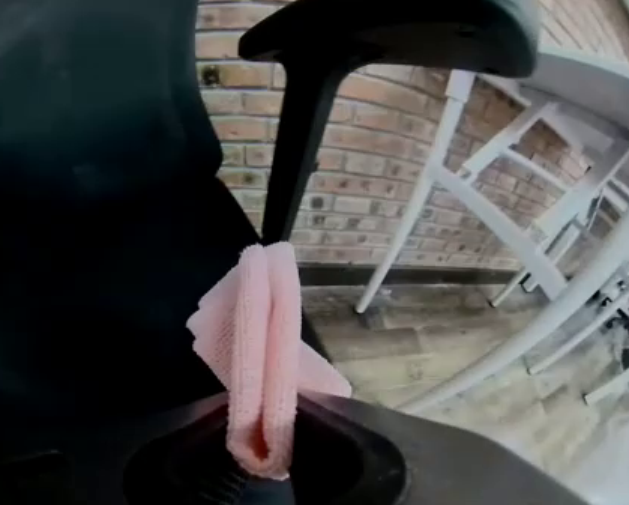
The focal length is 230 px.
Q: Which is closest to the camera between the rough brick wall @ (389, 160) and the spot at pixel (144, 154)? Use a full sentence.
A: Between the rough brick wall @ (389, 160) and the spot at pixel (144, 154), the one that comes first in depth is the spot at pixel (144, 154).
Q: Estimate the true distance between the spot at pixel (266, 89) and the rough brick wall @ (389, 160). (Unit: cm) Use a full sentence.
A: The spot at pixel (266, 89) and the rough brick wall @ (389, 160) sit about 36.1 cm from each other.
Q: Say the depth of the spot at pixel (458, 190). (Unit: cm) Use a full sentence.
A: Looking through the camera, the spot at pixel (458, 190) is about 40.7 cm away.
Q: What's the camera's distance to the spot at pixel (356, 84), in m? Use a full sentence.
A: The spot at pixel (356, 84) sits 0.464 m from the camera.
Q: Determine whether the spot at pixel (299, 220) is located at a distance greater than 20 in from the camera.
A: yes
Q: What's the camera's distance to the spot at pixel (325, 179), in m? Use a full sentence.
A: The spot at pixel (325, 179) sits 0.605 m from the camera.
